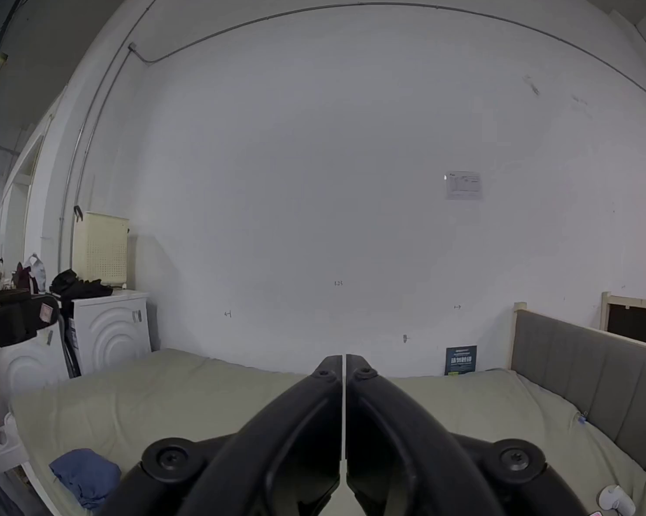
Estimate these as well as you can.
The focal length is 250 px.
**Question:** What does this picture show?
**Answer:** A wide-angle view past a black two-fingered gripper shows a bed with a pale green cover against a tall, plain wall.

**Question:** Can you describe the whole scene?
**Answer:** A black gripper points toward a bed with a pale green cover and a grey padded headboard, set against a large whitish wall. To the left are white cabinet-like units with dark items and a cream-coloured basket on top, and a crumpled dark blue cloth lies on the bed. A small sheet is stuck on the wall, and a dark card with writing stands at the back of the bed.

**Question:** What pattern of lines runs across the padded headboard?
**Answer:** Vertical seams

**Question:** the olive-green bed at x=205, y=399 further than 350 millimetres from cam
**Answer:** Yes

